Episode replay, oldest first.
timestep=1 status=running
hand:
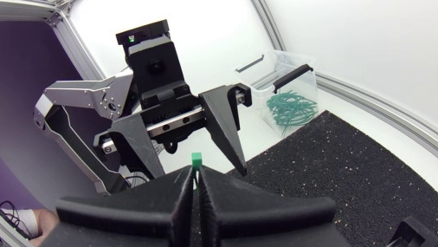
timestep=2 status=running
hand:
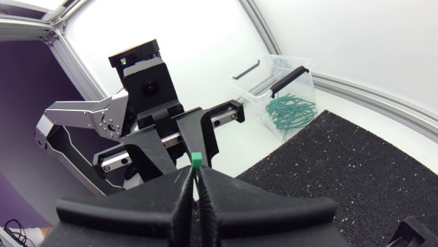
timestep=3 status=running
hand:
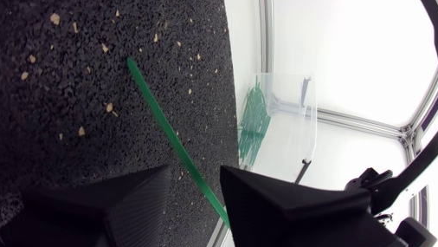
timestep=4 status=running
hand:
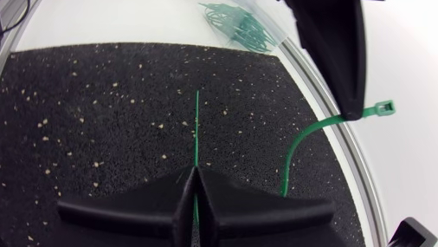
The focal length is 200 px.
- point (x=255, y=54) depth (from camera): 438 mm
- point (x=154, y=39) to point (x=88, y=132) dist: 228 mm
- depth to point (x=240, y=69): 375 mm
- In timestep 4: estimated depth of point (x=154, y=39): 333 mm
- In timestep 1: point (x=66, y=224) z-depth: 33 mm
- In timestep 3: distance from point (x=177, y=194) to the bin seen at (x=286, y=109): 329 mm
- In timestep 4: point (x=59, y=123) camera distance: 170 mm
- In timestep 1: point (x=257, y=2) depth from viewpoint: 679 mm
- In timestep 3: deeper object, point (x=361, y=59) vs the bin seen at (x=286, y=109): Point (x=361, y=59)
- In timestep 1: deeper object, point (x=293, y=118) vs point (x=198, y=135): Point (x=198, y=135)
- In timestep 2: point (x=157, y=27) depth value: 676 mm
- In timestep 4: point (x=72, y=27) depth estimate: 258 mm
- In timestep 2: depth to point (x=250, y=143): 626 mm
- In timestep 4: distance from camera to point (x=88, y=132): 184 mm
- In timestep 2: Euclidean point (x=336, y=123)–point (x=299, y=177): 180 mm
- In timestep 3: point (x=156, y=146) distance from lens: 149 mm
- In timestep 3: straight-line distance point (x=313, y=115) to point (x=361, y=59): 381 mm
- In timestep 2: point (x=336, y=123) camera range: 451 mm
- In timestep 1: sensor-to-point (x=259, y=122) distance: 659 mm
